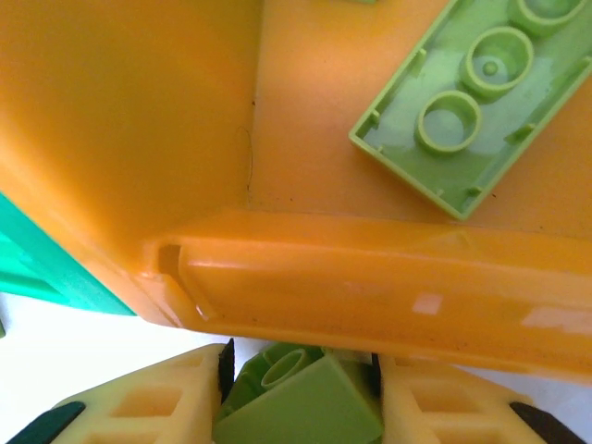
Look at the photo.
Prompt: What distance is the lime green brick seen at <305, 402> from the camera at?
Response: Depth: 7.2 centimeters.

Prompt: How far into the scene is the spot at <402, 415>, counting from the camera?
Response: Its depth is about 6.3 centimeters.

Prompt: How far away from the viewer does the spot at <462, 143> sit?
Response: Around 8.4 centimeters.

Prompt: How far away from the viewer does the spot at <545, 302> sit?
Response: Somewhere near 5.0 centimeters.

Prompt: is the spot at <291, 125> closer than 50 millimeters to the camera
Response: No.

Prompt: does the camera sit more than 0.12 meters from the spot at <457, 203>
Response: No.

